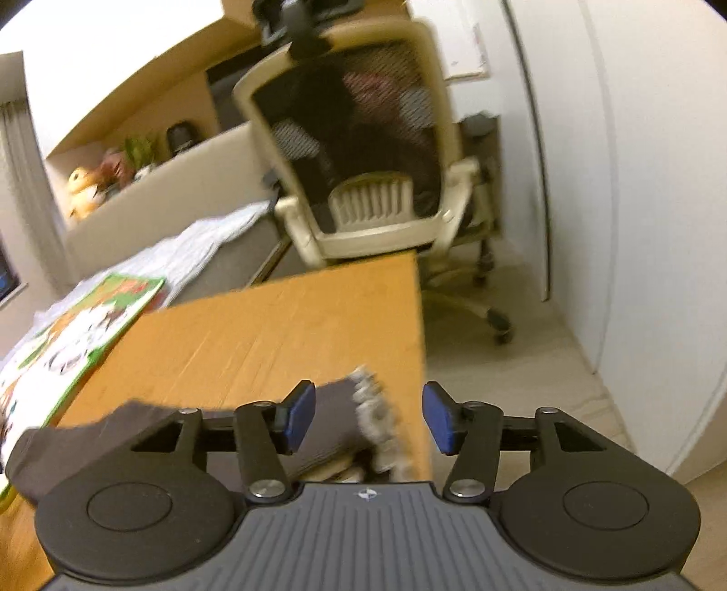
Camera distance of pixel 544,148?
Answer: 0.862 m
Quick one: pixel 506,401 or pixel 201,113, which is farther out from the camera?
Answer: pixel 201,113
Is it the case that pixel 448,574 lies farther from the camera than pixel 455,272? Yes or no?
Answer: no
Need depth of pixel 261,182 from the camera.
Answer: 1.234 m
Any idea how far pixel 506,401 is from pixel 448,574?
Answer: 0.892 m
